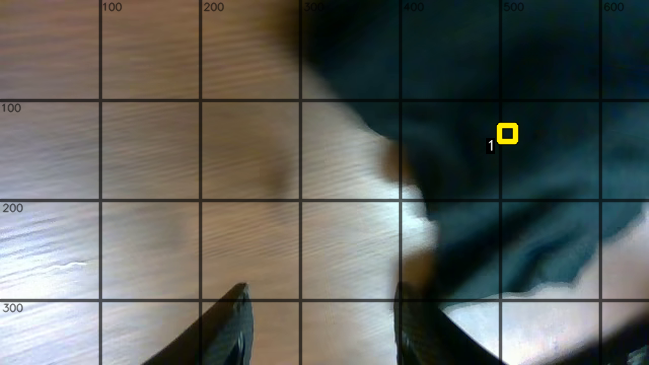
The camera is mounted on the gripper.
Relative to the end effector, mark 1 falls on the right.
